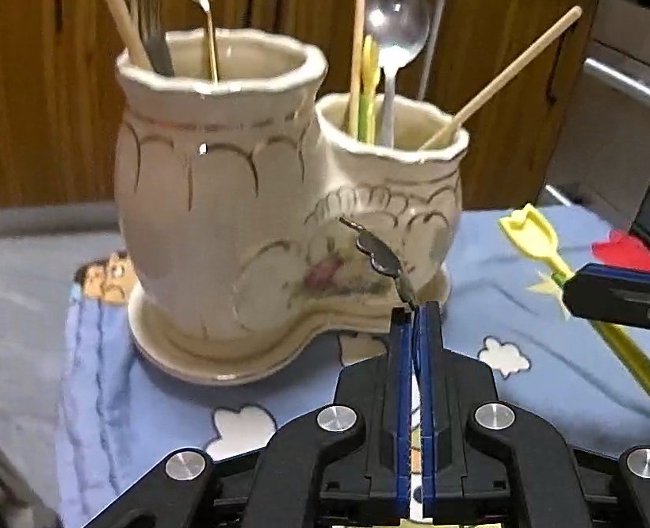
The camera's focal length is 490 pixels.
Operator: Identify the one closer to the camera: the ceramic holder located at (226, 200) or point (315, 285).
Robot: ceramic holder located at (226, 200)
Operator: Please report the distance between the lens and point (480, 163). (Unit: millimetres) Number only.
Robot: 915
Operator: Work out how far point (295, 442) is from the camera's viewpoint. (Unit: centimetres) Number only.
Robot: 7.9
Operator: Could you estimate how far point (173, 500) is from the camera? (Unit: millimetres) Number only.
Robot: 68
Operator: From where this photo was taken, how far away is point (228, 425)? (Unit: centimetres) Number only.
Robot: 22.2
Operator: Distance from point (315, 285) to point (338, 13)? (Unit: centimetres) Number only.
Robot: 89.1
